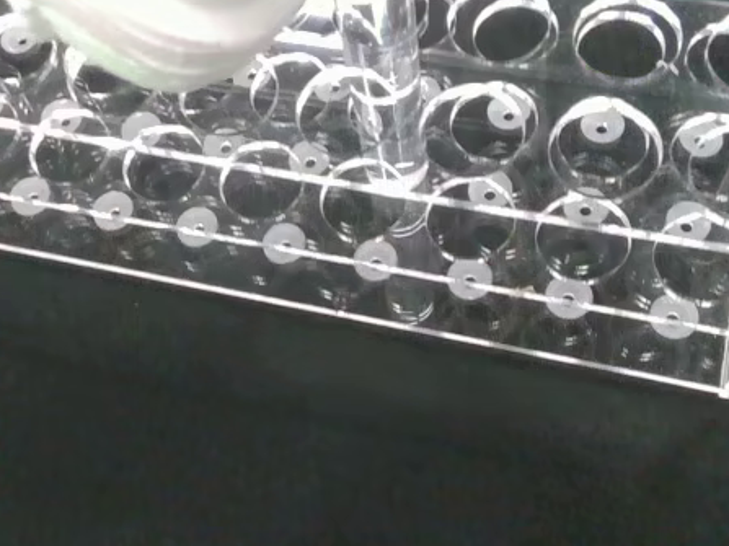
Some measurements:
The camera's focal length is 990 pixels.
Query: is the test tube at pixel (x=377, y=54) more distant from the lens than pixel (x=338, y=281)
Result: no
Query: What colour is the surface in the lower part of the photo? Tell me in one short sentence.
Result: The surface is a very dark, nearly black colour.
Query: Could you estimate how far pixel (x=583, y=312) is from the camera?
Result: 237mm
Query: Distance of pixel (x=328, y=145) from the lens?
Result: 242mm
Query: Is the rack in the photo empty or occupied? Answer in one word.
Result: Occupied
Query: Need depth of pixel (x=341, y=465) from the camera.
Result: 229mm
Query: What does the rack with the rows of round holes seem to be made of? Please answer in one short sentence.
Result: It seems to be made of clear plastic, such as acrylic.
